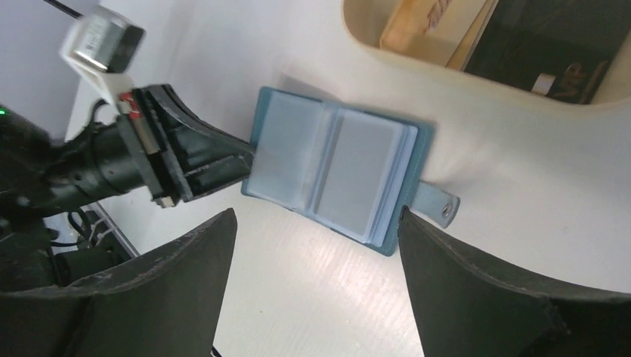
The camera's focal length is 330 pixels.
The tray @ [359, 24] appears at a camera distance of 24.3 cm.
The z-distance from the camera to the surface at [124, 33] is 23.8 cm.
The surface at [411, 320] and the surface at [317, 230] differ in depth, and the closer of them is the surface at [411, 320].
